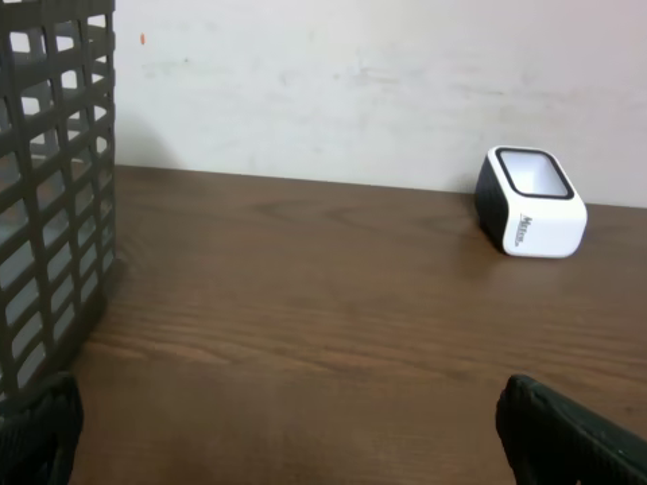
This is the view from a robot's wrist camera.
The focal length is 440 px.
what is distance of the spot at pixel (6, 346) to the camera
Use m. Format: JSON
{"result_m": 0.201}
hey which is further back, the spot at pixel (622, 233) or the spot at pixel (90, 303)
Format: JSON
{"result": "spot at pixel (622, 233)"}
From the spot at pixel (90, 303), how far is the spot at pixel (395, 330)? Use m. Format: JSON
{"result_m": 0.242}
